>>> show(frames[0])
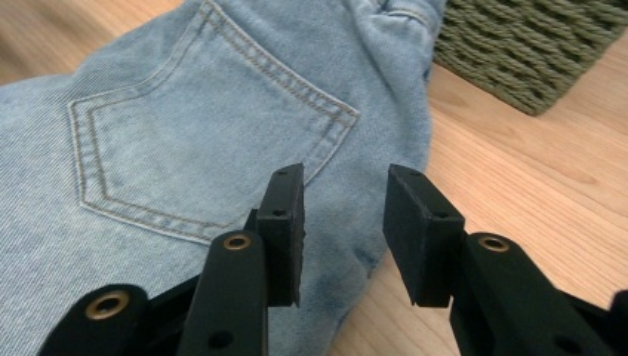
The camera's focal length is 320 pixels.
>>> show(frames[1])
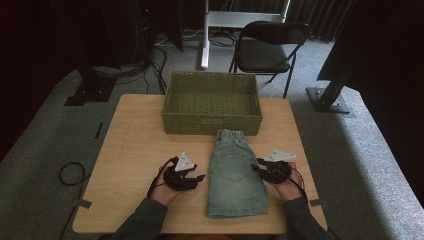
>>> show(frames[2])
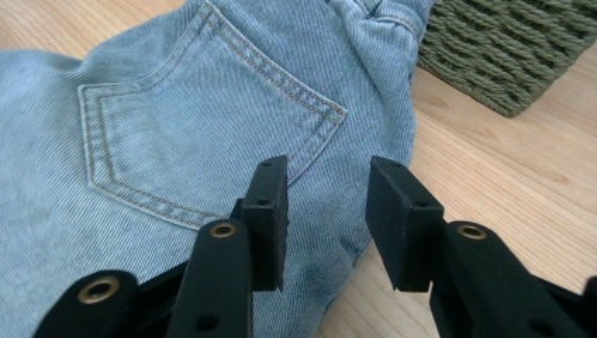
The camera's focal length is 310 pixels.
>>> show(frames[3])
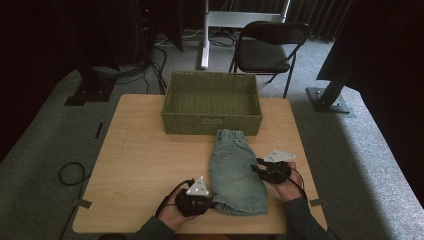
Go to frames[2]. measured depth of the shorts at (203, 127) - 15.5 centimeters.
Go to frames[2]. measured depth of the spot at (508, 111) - 20.7 centimeters.
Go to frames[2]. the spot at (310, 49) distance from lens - 15.5 centimeters.
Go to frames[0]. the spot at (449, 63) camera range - 22.3 centimeters.
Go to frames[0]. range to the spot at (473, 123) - 20.2 centimeters.
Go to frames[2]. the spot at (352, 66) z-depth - 15.1 centimeters.
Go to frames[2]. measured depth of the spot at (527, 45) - 18.0 centimeters.
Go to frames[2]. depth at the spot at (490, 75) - 20.2 centimeters.
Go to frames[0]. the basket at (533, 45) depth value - 18.3 centimeters.
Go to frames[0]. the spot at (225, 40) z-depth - 16.3 centimeters.
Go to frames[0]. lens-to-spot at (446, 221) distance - 7.2 centimeters.
